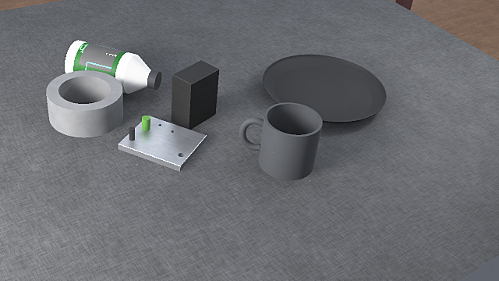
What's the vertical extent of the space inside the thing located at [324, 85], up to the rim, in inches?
0.6
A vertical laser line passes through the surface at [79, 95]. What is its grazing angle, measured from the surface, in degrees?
0
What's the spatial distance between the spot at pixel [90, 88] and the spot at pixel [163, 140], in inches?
6.3
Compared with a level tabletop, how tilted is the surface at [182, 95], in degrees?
90
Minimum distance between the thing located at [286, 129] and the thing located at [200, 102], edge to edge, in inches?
3.4
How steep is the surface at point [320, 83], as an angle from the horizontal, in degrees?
0
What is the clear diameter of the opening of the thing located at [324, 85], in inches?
8.3
